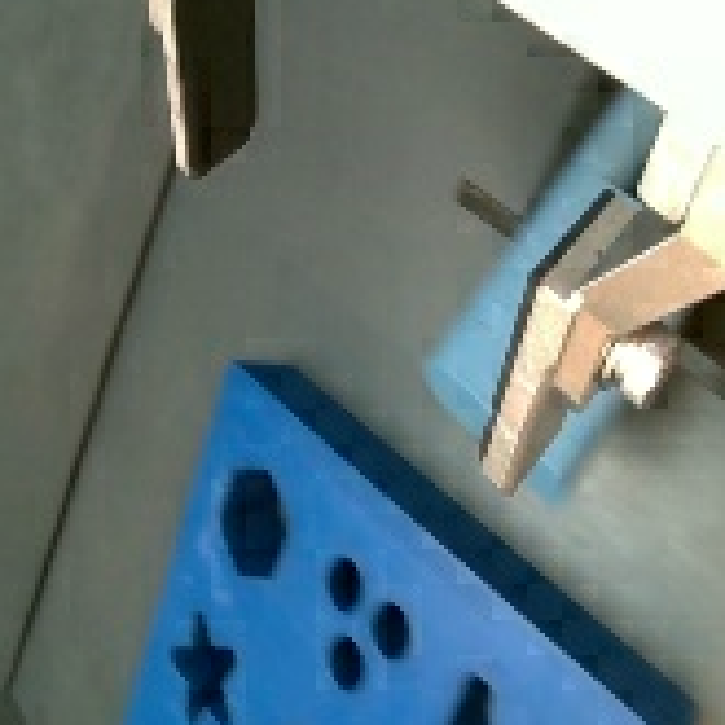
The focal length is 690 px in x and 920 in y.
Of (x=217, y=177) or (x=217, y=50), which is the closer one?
(x=217, y=50)

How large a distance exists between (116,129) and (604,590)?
32.6 centimetres

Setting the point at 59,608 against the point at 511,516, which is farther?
the point at 59,608

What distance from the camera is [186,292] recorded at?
0.422 meters

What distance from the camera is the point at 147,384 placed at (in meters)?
0.437

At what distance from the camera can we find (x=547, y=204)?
0.240 m

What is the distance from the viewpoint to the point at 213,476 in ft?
1.125

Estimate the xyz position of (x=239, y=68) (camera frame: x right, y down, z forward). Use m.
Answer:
(-0.029, -0.052, 0.163)

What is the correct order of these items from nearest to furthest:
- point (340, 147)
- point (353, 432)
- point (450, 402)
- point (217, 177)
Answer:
1. point (450, 402)
2. point (353, 432)
3. point (340, 147)
4. point (217, 177)

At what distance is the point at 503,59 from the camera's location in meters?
0.327

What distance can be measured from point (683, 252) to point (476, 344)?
0.402 feet

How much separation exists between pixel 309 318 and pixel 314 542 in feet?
0.337

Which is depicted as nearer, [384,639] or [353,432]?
[384,639]

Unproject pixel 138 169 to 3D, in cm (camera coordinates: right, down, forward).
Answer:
(-13.8, -8.9, 41.8)

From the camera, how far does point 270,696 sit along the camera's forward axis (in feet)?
1.058

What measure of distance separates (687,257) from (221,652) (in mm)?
303

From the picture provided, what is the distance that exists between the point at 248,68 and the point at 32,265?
31.0cm

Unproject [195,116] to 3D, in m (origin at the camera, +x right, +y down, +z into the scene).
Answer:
(-0.039, -0.043, 0.159)

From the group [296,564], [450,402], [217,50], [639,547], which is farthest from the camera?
[296,564]

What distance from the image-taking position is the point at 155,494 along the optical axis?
432mm

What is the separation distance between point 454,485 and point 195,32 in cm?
22.2

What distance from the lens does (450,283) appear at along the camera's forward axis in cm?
33.7

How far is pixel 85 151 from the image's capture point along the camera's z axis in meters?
0.407
